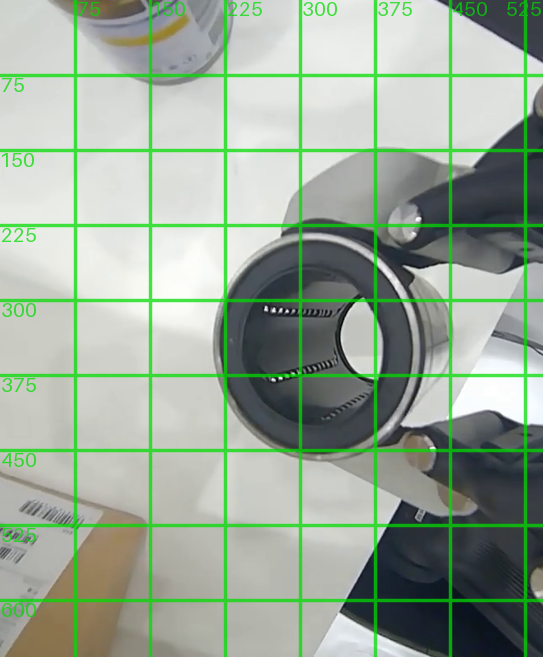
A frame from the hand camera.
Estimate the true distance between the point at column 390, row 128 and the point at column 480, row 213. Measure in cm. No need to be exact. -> 14
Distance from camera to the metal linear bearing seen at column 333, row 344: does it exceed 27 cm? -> no
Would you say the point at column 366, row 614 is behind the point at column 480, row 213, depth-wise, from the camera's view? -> yes
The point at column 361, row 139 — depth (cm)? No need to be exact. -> 19
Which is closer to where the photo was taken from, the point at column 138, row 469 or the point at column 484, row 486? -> point at column 484, row 486
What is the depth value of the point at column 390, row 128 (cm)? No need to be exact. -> 19
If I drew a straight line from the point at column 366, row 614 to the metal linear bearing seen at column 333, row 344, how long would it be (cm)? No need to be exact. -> 61
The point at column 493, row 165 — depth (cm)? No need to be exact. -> 7
